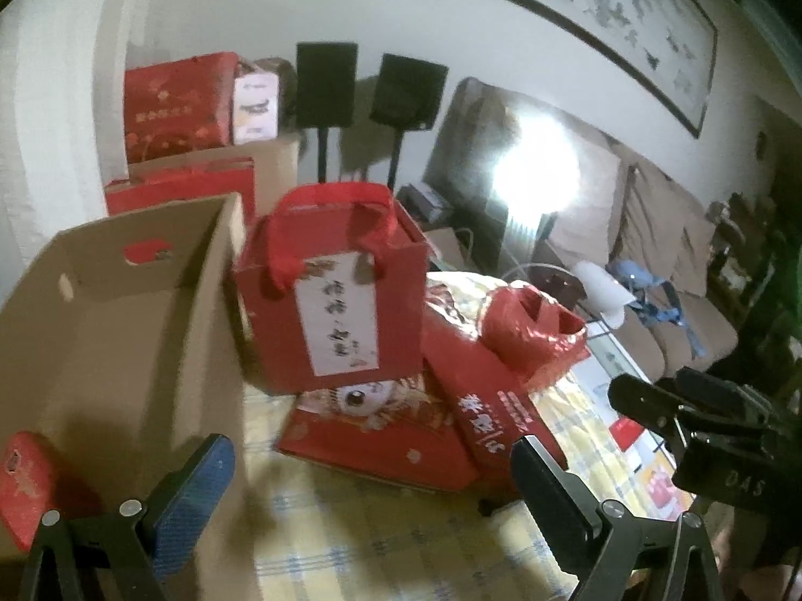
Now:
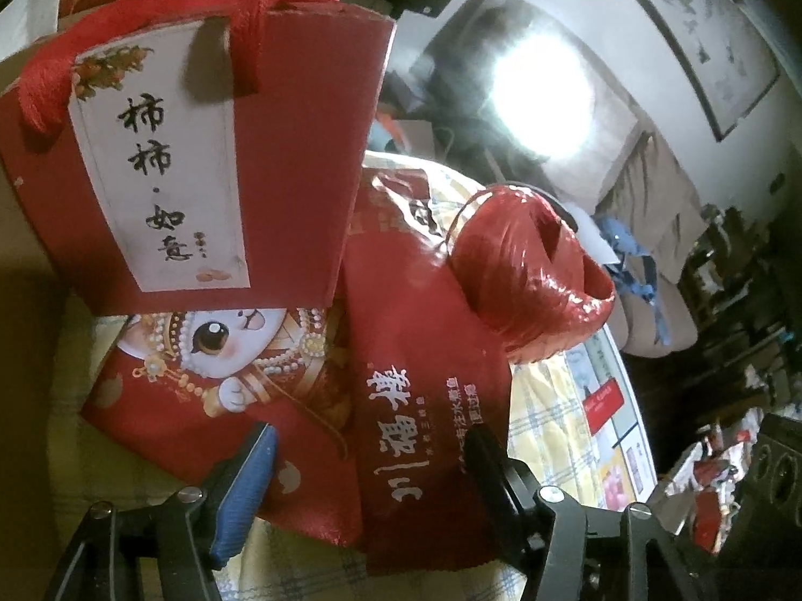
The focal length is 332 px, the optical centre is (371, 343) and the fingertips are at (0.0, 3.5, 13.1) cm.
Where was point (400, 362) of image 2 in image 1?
[471, 391]
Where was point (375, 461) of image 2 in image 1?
[475, 438]
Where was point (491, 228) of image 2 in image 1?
[497, 312]
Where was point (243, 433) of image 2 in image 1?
[383, 440]
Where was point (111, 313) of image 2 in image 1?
[288, 392]
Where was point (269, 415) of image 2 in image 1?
[397, 429]
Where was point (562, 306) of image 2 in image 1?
[546, 345]
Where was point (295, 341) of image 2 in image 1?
[403, 394]
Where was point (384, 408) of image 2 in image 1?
[471, 413]
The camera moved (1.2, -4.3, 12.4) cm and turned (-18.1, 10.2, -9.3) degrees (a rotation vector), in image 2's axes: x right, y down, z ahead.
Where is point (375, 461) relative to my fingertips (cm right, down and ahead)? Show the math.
Match in image 1: (475, 438)
Lens distortion: small
With the camera's turn undone = (475, 438) rotated by (18.1, -10.2, 9.3) degrees = (403, 339)
Parallax in y = 339 - 461 = -122 px
Pixels from centre = 339 - 343 = -4 px
Depth = (focal length · move down - pixels from centre · move ahead) / parallax = (332 · (-4.3) - (-4) · 12.4) / (-122) = (-1427.6 - (-49.6)) / (-122) = -1378 / (-122) = 11.3 cm
Right of the camera ≈ 0.1 cm
Down from the camera ≈ 4.2 cm
From the fingertips = (right, down, depth) - fingertips = (0.1, 4.2, 11.3) - (0.0, 3.5, 13.1) = (0.1, 0.7, -1.8) cm
Between the fingers? yes
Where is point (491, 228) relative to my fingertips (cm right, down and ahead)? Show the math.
Match in image 1: (497, 312)
Lens distortion: small
With the camera's turn undone = (497, 312) rotated by (18.1, -10.2, 9.3) degrees = (451, 221)
Parallax in x = 451 - 491 = -40 px
Pixels from centre = 451 - 371 = 80 px
Depth = (focal length · move right - pixels from centre · move ahead) / parallax = (332 · 1.2 - 80 · 12.4) / (-40) = (398.4 - 992) / (-40) = -593.6 / (-40) = 14.8 cm
Right of the camera ≈ 5.9 cm
Down from the camera ≈ -5.6 cm
From the fingertips = (right, down, depth) - fingertips = (5.9, -5.6, 14.8) - (0.0, 3.5, 13.1) = (5.9, -9.1, 1.7) cm
Between the fingers? no
